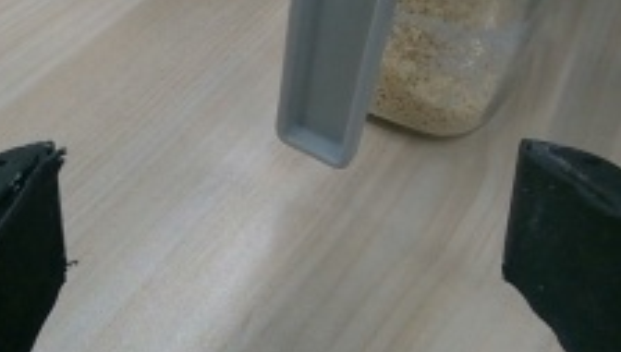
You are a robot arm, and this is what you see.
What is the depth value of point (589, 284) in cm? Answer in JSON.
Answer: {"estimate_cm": 8.6}
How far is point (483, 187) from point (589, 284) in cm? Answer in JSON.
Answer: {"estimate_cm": 10.9}
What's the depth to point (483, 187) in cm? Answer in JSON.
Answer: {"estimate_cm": 19.3}
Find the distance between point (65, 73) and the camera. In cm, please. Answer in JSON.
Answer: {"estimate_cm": 20.5}
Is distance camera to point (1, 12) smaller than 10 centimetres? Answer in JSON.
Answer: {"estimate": false}
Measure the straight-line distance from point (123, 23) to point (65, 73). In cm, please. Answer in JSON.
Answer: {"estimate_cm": 3.2}
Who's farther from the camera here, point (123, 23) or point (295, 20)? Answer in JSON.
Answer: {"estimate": "point (123, 23)"}
